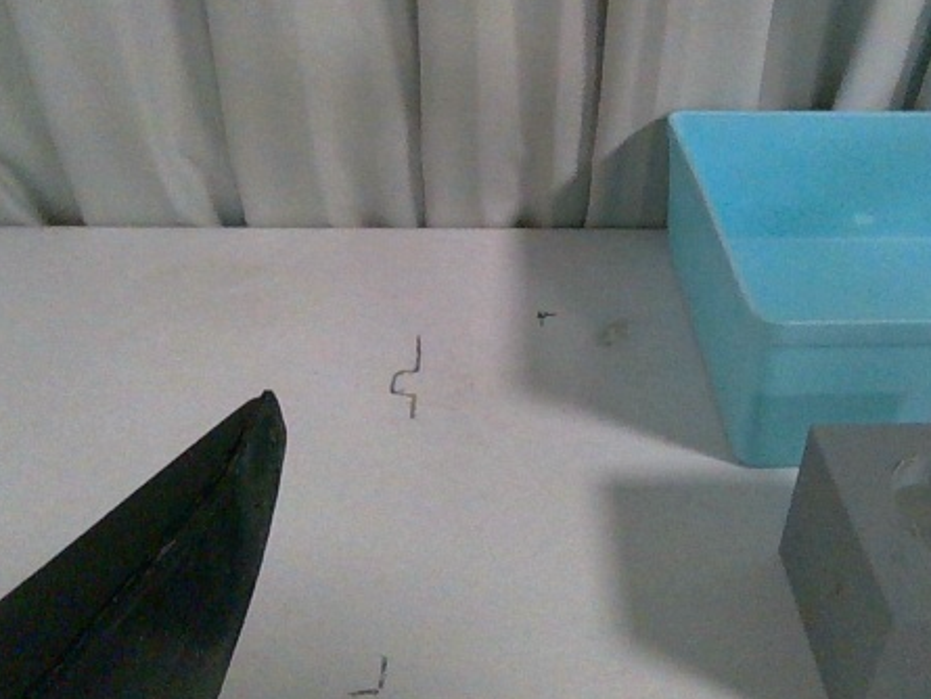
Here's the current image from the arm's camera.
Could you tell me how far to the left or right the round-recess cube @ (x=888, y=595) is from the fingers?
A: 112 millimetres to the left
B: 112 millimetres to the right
B
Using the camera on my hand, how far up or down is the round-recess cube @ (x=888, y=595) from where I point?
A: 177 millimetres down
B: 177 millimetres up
A
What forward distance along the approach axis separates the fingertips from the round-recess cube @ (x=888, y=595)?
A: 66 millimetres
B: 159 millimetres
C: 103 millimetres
C
